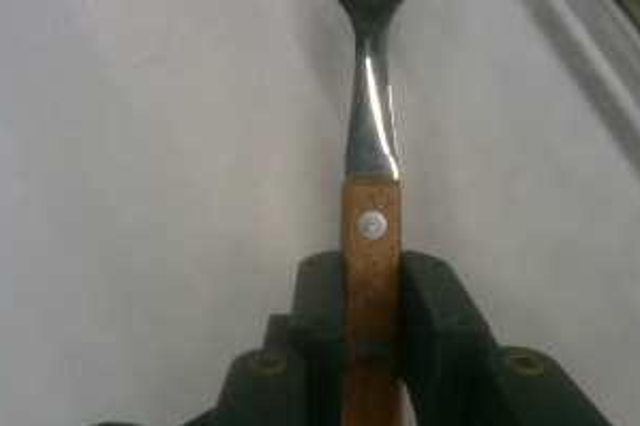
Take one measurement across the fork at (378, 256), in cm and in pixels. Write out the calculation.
Physical size ≈ 1.0 cm
Opposite edges: (343, 256), (399, 256)
Apparent size = 399 − 343 = 56 px
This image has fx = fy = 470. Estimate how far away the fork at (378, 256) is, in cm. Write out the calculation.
Depth = focal length × physical size ÷ apparent size = 470 × 1.0 ÷ 56 = 8.4 cm
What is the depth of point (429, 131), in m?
0.137
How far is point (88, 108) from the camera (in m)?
0.140
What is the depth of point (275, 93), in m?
0.140
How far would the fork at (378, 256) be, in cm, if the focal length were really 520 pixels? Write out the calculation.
Depth = focal length × physical size ÷ apparent size = 520 × 1.0 ÷ 56 = 9.3 cm
